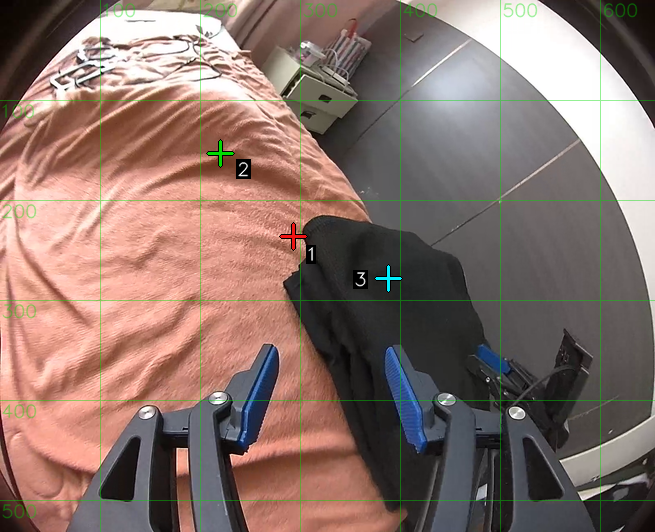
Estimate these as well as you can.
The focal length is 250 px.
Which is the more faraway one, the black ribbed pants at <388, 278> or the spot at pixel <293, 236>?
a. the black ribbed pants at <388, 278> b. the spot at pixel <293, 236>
b.
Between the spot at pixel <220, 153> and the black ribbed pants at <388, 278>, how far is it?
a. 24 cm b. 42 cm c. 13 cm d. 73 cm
a.
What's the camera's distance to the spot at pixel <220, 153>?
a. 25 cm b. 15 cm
a.
